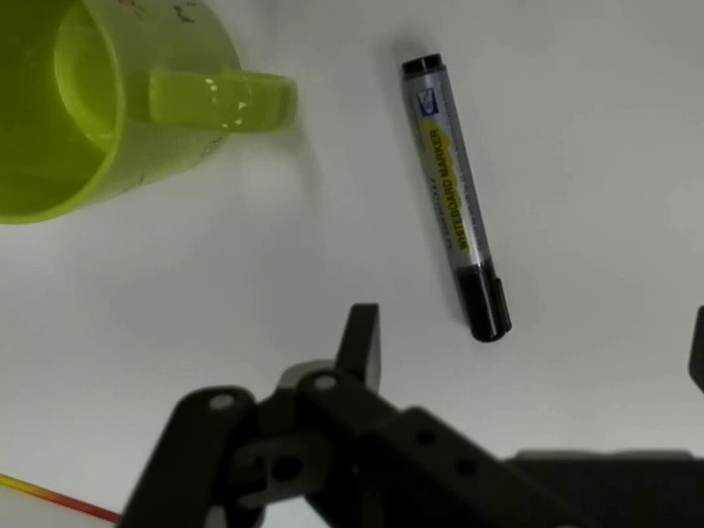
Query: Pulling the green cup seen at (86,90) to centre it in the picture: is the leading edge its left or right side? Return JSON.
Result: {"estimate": "right"}
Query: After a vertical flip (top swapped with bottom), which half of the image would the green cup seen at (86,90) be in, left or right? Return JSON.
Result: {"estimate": "left"}
